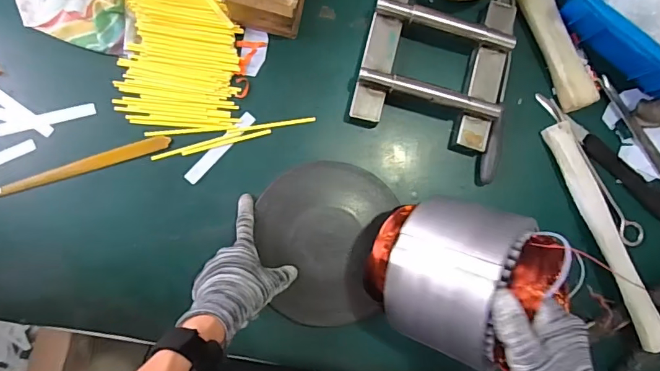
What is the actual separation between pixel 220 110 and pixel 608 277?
0.526 m

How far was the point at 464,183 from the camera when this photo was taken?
22.32 inches

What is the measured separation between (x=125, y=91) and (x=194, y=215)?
0.170 m

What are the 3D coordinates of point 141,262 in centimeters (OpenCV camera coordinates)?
(-22.0, 9.0, 52.9)

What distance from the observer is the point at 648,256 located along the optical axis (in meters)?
0.557

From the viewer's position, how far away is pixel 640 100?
1.850 ft

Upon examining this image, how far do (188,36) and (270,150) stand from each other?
168mm

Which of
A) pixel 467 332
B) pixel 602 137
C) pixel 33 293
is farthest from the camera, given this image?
pixel 602 137

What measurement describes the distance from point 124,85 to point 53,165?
0.417 ft

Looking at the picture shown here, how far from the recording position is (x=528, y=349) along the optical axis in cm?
34.3

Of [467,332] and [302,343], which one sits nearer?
[467,332]

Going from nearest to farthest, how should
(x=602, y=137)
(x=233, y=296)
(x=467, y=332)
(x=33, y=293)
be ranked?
(x=467, y=332) → (x=233, y=296) → (x=33, y=293) → (x=602, y=137)

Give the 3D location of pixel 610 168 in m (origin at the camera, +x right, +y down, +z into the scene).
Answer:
(0.369, -0.023, 0.567)

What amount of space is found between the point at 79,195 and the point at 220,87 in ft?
0.682

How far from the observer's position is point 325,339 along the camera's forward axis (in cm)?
52.6

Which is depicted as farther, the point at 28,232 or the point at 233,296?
the point at 28,232

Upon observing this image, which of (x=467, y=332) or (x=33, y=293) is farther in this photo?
(x=33, y=293)

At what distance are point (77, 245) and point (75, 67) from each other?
0.689 ft

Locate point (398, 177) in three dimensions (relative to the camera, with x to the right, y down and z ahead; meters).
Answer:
(0.087, -0.010, 0.559)

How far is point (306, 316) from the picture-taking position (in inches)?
20.75

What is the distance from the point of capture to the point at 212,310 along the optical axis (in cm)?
40.3

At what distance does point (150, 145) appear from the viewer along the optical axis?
54.2 cm

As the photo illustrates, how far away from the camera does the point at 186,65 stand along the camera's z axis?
54.4cm
